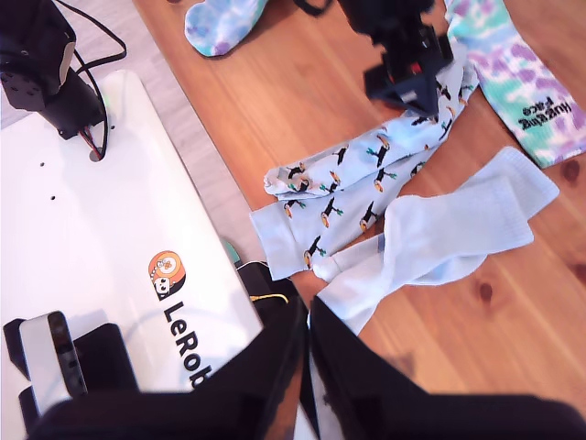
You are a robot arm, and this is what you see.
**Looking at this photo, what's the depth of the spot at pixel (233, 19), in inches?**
About 21 in

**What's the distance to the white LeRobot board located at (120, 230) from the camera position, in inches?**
About 17 in

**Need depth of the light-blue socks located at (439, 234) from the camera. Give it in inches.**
About 15 in

